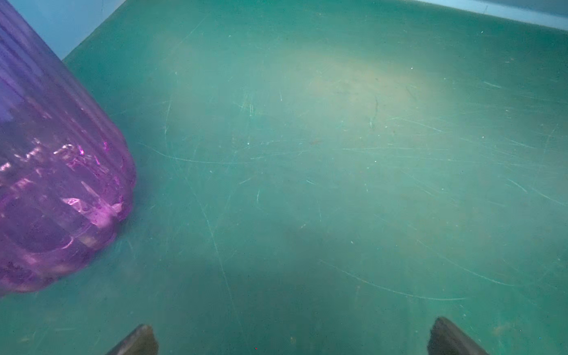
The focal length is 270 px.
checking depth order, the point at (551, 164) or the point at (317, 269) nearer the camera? The point at (317, 269).
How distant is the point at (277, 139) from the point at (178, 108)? 82 millimetres.
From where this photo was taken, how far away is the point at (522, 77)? 257 millimetres.
